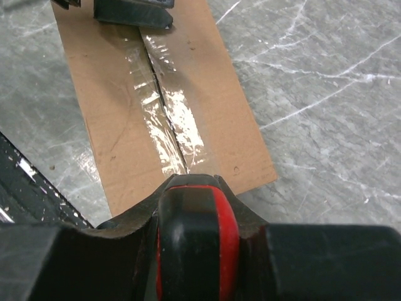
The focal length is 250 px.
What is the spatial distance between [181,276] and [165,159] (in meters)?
0.18

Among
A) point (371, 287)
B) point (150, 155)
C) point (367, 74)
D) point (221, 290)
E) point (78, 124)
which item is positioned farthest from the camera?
point (367, 74)

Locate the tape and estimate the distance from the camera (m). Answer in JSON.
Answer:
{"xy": [168, 120], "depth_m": 0.246}

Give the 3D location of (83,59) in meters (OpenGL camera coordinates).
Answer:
(-0.127, 0.093, -0.255)

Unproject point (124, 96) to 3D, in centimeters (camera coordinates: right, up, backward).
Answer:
(-8.3, 5.3, -25.2)

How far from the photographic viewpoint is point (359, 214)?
33.8 centimetres

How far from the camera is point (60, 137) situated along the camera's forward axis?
0.34 meters

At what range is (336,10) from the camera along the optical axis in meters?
0.39

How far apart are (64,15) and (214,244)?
0.991ft

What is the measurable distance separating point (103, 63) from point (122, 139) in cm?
8.4

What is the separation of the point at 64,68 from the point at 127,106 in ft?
0.61

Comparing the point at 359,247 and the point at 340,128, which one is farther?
the point at 340,128

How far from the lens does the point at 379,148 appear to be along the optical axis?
13.98 inches

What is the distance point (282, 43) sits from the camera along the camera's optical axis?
1.241 ft

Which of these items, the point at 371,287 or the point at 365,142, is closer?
the point at 371,287

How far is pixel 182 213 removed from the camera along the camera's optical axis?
0.07 m

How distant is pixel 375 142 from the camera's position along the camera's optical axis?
356 millimetres

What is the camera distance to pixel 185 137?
24.3 centimetres
